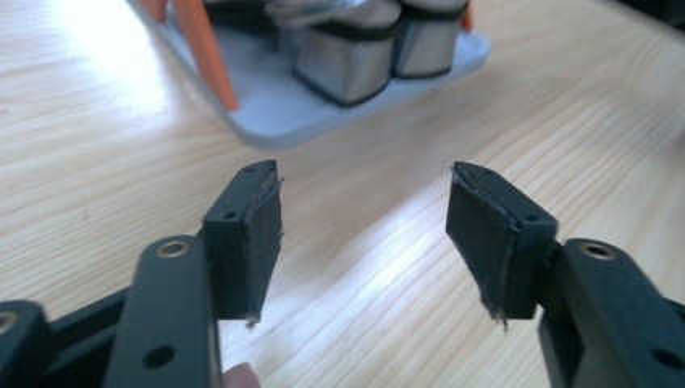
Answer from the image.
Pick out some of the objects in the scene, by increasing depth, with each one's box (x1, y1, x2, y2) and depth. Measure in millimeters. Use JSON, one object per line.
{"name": "orange plastic rod", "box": [171, 0, 239, 110], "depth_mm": 189}
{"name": "metal container", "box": [294, 0, 401, 107], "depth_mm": 204}
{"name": "gray plastic tray", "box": [155, 11, 490, 149], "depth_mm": 215}
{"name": "metal container", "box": [393, 0, 467, 78], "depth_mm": 234}
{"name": "orange plastic rod", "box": [462, 0, 475, 32], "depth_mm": 311}

